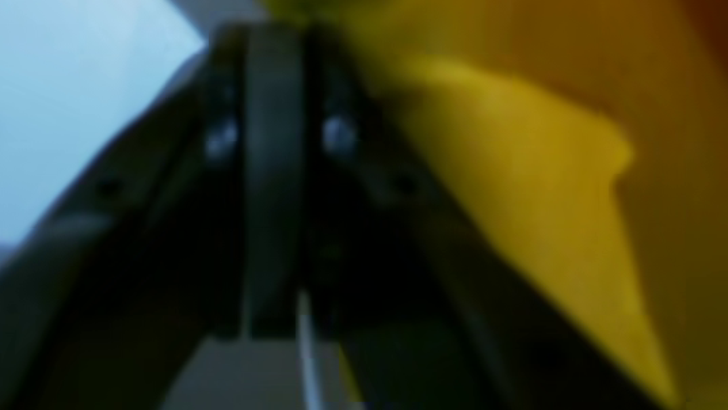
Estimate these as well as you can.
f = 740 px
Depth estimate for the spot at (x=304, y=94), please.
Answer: 96 mm
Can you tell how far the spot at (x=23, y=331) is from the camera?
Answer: 63 mm
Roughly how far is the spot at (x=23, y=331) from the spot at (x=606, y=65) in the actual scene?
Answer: 104 mm
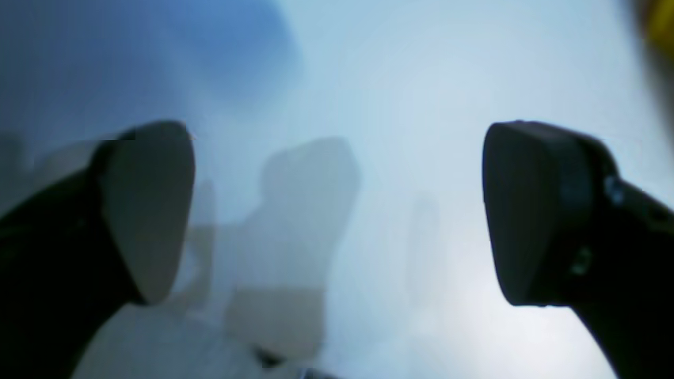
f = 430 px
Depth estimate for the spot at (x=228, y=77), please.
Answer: 165 mm
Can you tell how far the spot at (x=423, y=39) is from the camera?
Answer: 175 mm
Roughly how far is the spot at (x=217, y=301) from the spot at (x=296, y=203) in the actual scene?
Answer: 50 mm
